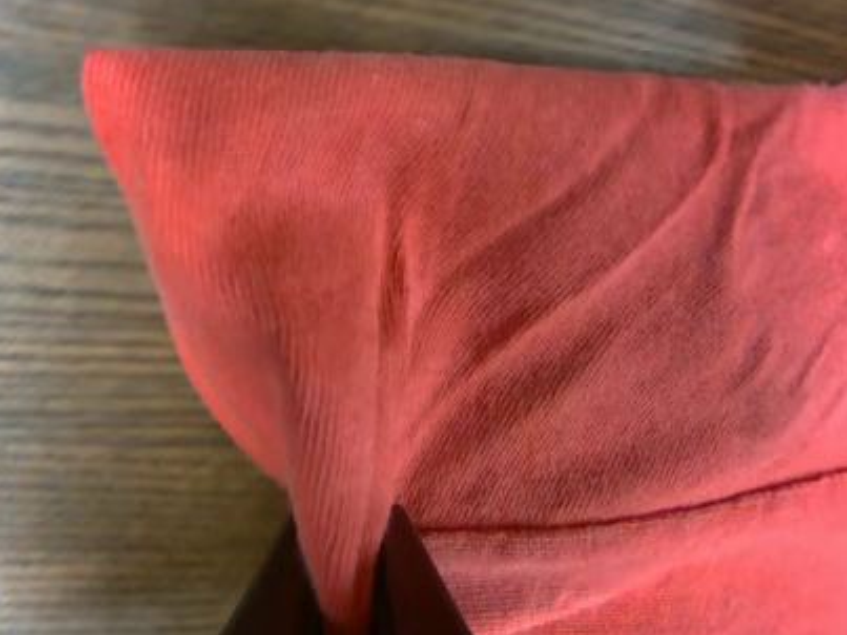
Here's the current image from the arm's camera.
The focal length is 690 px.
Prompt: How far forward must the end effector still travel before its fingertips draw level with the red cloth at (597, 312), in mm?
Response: Roughly 16 millimeters.

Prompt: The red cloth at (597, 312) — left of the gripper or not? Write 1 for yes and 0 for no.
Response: 0

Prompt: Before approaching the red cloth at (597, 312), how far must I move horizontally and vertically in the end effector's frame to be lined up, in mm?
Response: Right by 36 millimeters; up by 27 millimeters.

